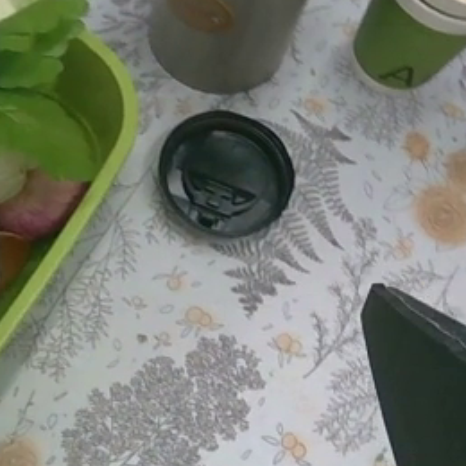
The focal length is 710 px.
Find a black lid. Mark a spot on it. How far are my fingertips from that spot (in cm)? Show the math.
Where the fingertips would meet: at (160, 301), depth ≈ 14.9 cm
Black lid: at (226, 178), depth ≈ 48.1 cm
Forward = object depth − fingertip depth = 48.1 − 14.9 = 33.2 cm
Right of the fingertips ≈ 4.2 cm
Down from the fingertips ≈ -4.4 cm
Straight-line distance = √(forward² + right² + down²) = √(33.2² + 4.2² + (-4.4)²) = 33.8 cm
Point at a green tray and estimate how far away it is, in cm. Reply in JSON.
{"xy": [95, 85], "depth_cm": 43.2}
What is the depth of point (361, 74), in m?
0.533
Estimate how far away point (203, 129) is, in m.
0.488
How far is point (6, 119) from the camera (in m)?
0.358
